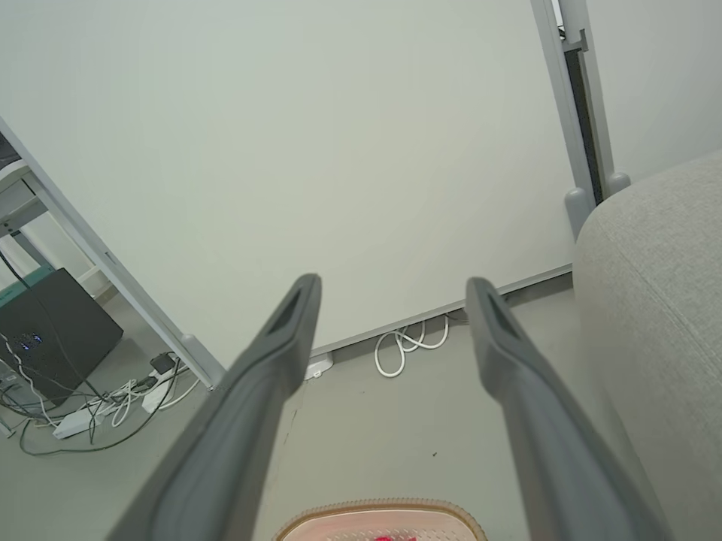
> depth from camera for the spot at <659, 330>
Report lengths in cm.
about 26.7cm
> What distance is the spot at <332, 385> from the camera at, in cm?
about 93.0cm
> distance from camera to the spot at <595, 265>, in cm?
about 38.2cm
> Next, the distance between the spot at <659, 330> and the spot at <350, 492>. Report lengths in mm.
about 582mm
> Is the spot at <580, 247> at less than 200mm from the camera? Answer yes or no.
no
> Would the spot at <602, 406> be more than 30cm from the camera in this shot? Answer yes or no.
yes
